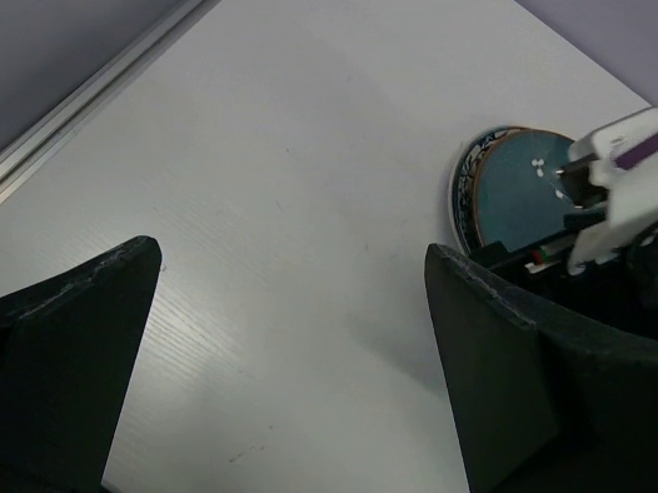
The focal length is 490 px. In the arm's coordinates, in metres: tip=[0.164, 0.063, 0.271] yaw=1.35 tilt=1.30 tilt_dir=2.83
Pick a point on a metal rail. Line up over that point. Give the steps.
Metal rail: at (121, 68)
Going straight down, the gripper lands at: (195, 346)
Offset right in the image ≈ -0.092 m
Offset up in the image ≈ 0.249 m
Image right, in the arm's axes = (cos(yaw), sin(yaw)) = (cos(1.35), sin(1.35)) = (0.219, 0.976)
Image up, in the arm's axes = (-sin(yaw), cos(yaw)) = (-0.976, 0.219)
Move = offset right × image right + offset up × image up = -0.092 × (0.219, 0.976) + 0.249 × (-0.976, 0.219) = (-0.263, -0.035) m
New position = tip + move = (0.164, 0.063) + (-0.263, -0.035) = (-0.099, 0.028) m
Distance to move = √((-0.263)² + (-0.035)²) = 0.265 m
Lined up to begin with (within 0.02 m)? 0.265 ≥ 0.02, so no
